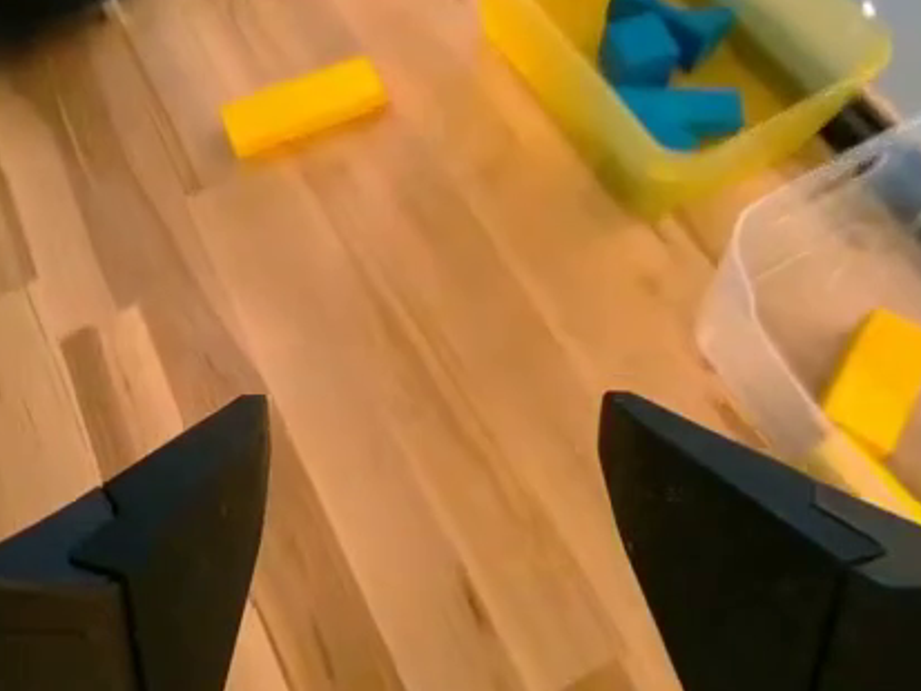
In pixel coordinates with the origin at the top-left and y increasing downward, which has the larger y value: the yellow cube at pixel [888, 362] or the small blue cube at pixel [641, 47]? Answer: The yellow cube
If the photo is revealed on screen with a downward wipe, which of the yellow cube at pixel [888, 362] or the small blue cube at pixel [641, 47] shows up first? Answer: The small blue cube
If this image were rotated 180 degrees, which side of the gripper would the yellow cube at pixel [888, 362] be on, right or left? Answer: Left
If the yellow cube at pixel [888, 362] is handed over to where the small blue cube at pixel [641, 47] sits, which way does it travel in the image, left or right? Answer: Left
